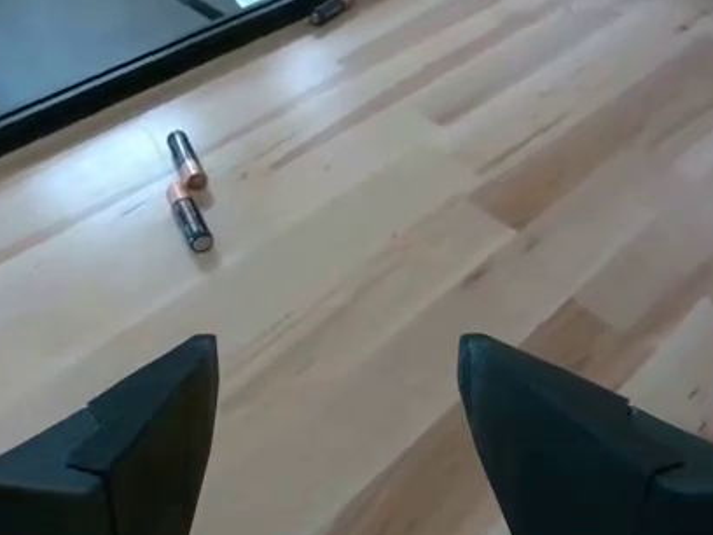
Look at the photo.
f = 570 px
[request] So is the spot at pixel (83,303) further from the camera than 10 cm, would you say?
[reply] yep
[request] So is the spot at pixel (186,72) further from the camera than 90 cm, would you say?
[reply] nope
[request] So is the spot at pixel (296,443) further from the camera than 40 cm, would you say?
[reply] nope
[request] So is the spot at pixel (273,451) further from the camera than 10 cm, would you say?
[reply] yep
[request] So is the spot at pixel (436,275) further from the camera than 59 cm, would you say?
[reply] nope
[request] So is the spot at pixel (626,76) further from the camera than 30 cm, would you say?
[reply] yep
